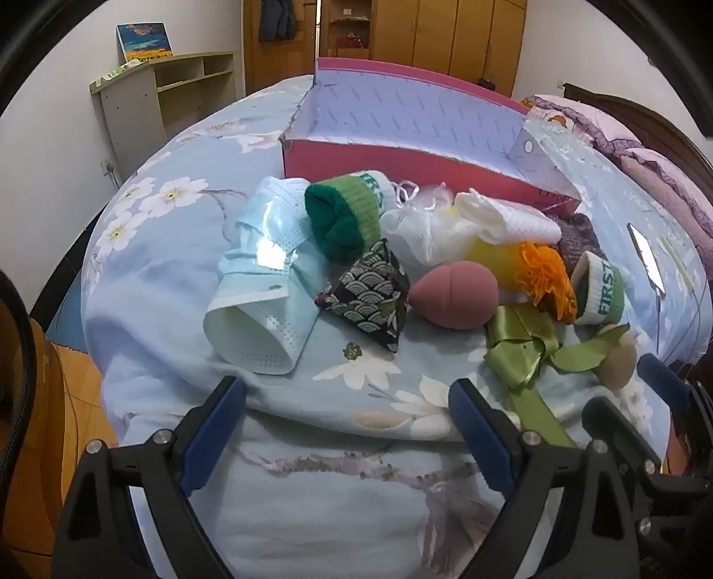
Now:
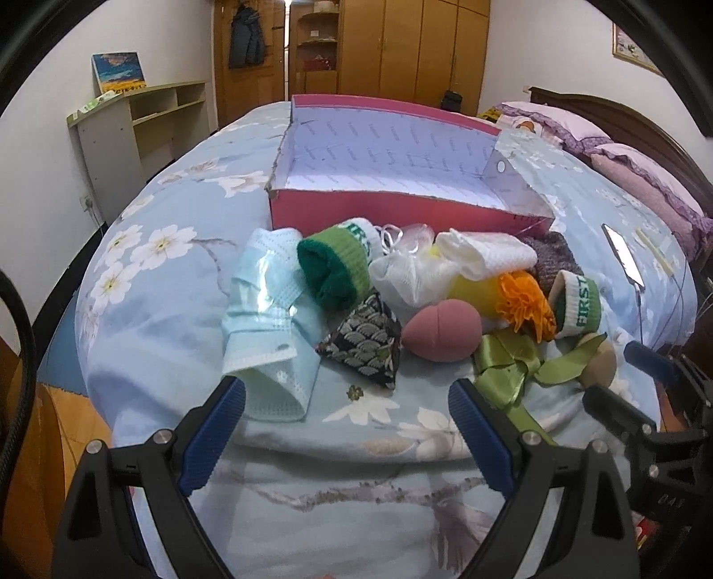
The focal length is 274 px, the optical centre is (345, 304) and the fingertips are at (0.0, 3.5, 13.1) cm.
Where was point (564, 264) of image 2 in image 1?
[588, 248]
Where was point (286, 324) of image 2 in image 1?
[284, 269]
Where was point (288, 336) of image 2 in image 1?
[284, 280]
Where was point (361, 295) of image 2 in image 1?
[369, 245]
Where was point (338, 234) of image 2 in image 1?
[349, 180]
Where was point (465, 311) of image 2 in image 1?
[481, 276]
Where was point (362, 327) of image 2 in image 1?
[365, 276]
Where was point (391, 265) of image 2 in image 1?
[404, 219]
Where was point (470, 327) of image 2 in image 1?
[485, 294]
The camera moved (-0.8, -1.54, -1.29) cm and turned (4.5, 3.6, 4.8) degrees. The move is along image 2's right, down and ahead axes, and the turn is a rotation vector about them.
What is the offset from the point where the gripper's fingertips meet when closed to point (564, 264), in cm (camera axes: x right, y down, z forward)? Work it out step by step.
Match in image 1: (588, 248)
Lens distortion: too large to triangulate
Estimated depth ≈ 19.0 cm
Right of the camera ≈ 20.2 cm
Down from the camera ≈ -3.7 cm
From the fingertips = (right, down, depth) - fingertips = (20.2, -3.7, 19.0) - (0.0, 3.5, 13.1) = (20.2, -7.2, 5.9) cm
Between the fingers? no
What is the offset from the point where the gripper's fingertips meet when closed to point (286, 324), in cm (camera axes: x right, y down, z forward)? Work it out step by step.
Match in image 1: (284, 269)
Lens distortion: small
With the camera's turn undone = (284, 269) rotated by (-4.5, -3.6, -4.8) degrees = (264, 296)
Disparity in y = 296 - 324 = -28 px
Pixels from centre = 296 - 304 = -8 px
Depth = (focal length × move down - pixels from centre × move ahead) / disparity = (274 × (-1.54) - (-8) × (-1.29)) / (-28) = (-421.96 - 10.32) / (-28) = -432.28 / (-28) = 15.4 cm
Right of the camera = (x - centre x) × depth / focal length = (286 - 345) × 15.4 / 274 = -3.3 cm
Down from the camera = (y - centre y) × depth / focal length = (324 - 304) × 15.4 / 274 = 1.1 cm
From the fingertips = (right, down, depth) - fingertips = (-3.3, 1.1, 15.4) - (0.0, 3.5, 13.1) = (-3.3, -2.4, 2.3) cm
Between the fingers? no
